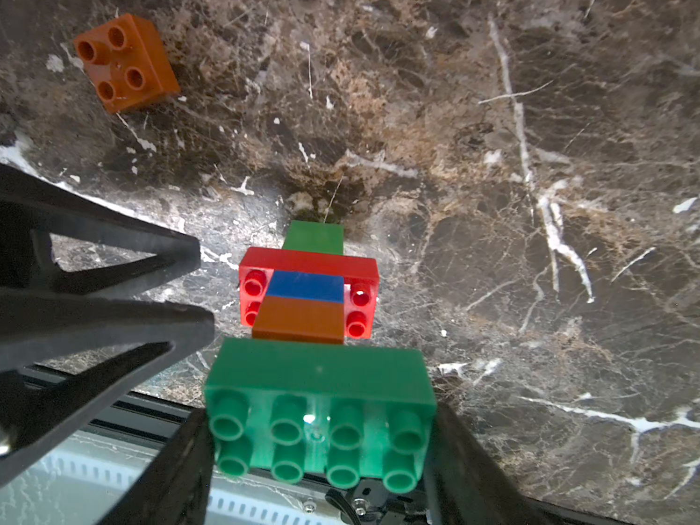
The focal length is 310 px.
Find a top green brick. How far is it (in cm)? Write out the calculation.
Location: (310, 237)
Edge pixels: (286, 234), (343, 240)
Size in the image = √((343 - 286)² + (240 - 234)²) = 57 px
Physical size ≈ 3.2 cm
Distance = focal length × physical size / size in the image = 310 × 3.2 / 57 = 17.4 cm
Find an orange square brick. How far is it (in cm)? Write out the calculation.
Location: (121, 50)
Edge pixels: (90, 79), (163, 48)
Size in the image = √((163 - 90)² + (79 - 48)²) = 79 px
Physical size ≈ 3.7 cm
Distance = focal length × physical size / size in the image = 310 × 3.7 / 79 = 14.5 cm
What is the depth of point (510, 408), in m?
0.246
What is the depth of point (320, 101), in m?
0.167
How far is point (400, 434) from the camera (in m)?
0.084
